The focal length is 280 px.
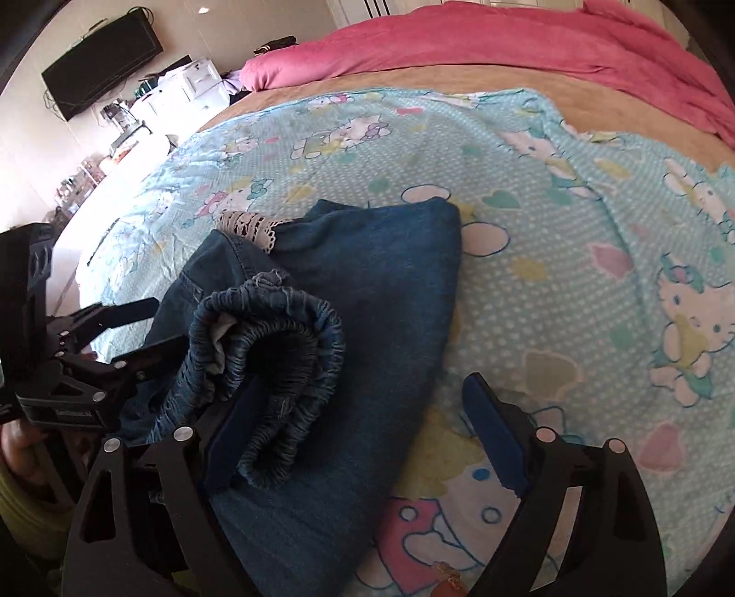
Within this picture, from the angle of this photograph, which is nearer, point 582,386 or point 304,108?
point 582,386

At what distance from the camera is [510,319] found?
4.83 inches

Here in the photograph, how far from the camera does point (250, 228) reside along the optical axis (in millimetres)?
167

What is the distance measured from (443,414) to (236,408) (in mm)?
79

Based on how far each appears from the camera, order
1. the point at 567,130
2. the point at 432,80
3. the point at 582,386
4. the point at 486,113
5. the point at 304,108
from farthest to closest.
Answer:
the point at 304,108 → the point at 432,80 → the point at 486,113 → the point at 567,130 → the point at 582,386

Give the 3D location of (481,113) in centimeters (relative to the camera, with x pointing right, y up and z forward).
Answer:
(13.0, 20.9, 24.1)

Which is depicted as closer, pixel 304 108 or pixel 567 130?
pixel 567 130

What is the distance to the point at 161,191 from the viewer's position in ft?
1.410

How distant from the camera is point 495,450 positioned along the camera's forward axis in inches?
2.90

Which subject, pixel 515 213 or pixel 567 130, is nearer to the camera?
pixel 515 213

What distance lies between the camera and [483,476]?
8.6cm

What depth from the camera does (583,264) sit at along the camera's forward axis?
4.97 inches

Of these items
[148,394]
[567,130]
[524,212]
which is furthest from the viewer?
[567,130]

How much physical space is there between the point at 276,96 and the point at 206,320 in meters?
0.754

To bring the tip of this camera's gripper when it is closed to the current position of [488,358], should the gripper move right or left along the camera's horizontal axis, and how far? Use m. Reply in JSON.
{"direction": "right", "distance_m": 0.054}

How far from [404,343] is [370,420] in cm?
3.5

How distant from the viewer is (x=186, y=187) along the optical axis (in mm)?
377

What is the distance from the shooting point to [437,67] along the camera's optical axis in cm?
40.9

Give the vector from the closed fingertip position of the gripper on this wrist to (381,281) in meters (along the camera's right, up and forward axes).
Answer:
(0.007, 0.046, 0.004)

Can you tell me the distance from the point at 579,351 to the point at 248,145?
19.18 inches

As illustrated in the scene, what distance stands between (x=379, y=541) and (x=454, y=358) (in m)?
0.087

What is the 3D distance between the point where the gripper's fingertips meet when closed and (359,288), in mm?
44

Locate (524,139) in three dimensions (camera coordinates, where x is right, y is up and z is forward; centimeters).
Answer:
(15.2, 15.4, 20.3)

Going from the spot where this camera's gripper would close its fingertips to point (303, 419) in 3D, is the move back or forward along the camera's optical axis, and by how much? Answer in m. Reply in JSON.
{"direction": "back", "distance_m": 0.026}

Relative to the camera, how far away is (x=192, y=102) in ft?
3.560

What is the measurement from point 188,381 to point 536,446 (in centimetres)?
12.5

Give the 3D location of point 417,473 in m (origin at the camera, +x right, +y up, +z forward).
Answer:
(0.021, -0.068, 0.096)
